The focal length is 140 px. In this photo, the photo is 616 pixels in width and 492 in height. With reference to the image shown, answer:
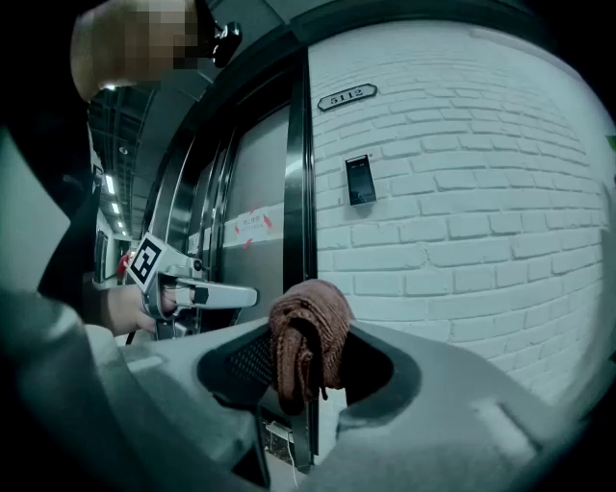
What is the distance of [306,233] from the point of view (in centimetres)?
42.5

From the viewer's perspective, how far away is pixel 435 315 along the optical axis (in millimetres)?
265

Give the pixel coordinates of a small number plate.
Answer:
(346, 95)

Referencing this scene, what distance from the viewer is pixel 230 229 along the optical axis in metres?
1.013

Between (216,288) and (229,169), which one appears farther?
(229,169)

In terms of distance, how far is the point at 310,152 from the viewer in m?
0.481

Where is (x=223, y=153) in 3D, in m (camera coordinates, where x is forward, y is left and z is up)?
(1.175, 0.846, 0.922)

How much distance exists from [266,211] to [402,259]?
746 mm

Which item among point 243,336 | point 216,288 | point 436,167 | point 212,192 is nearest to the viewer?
point 243,336

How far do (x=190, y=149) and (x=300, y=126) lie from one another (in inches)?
95.23

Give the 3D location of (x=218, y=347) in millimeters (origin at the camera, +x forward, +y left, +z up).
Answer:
(50, 40, -44)

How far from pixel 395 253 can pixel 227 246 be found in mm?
1060

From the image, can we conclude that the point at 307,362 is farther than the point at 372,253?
No

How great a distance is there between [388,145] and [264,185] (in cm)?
74.9

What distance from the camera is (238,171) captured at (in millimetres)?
1101

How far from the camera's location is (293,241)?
432mm

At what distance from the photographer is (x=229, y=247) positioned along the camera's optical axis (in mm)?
986

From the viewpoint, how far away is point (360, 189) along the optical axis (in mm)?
369
